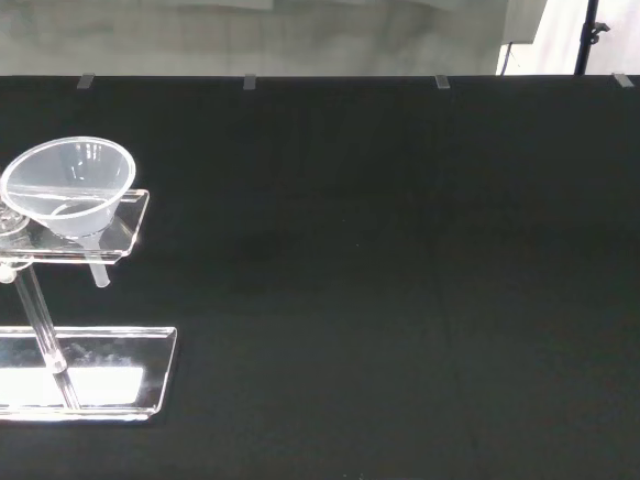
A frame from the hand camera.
Operator: What is the Euclidean distance between the funnel near <69, 187> and the spot at <636, 126>?
Robot: 781 mm
Operator: Ranking the spot at <636, 126> and the funnel near <69, 187> by distance from the camera, which comes out farther?
Robot: The spot at <636, 126>
Operator: Compare the depth of the spot at <39, 34> and the spot at <36, 326>. Which is farther?
Robot: The spot at <39, 34>
Operator: Between the spot at <439, 94> and the spot at <494, 260>, which is at greater depth?
Robot: The spot at <439, 94>
Operator: how far away is the spot at <533, 128> from the spot at <494, 260>
Robot: 293 mm
Operator: So how far away from us is the spot at <533, 128> in this picture?
Robot: 936 mm
